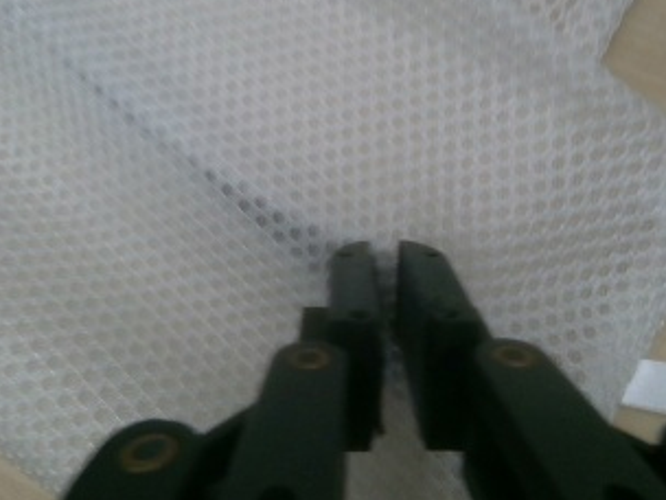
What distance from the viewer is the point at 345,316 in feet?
0.247

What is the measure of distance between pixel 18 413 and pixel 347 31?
10.1cm

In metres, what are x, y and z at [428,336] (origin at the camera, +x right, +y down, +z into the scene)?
(0.015, 0.013, 0.073)

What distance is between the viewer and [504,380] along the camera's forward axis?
0.062 m

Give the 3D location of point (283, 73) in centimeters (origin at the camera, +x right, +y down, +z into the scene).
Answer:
(-1.0, -3.7, 10.0)

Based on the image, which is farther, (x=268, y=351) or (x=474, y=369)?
(x=268, y=351)

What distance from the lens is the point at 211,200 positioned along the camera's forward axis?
0.334ft

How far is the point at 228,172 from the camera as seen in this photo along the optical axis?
0.332 feet

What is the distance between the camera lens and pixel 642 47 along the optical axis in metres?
0.108

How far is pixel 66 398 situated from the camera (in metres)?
0.095

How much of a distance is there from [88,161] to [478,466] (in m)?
0.097

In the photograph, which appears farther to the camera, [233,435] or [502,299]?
[502,299]

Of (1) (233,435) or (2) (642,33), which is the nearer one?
(1) (233,435)

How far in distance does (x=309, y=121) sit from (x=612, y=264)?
67 mm

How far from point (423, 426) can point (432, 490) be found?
0.027m

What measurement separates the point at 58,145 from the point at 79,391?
0.174ft

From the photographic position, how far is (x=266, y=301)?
9.9 centimetres

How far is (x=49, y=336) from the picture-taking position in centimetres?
9.7

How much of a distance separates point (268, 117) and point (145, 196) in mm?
31

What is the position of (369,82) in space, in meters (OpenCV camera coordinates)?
(0.008, -0.035, 0.098)

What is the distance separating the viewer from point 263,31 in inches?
3.95
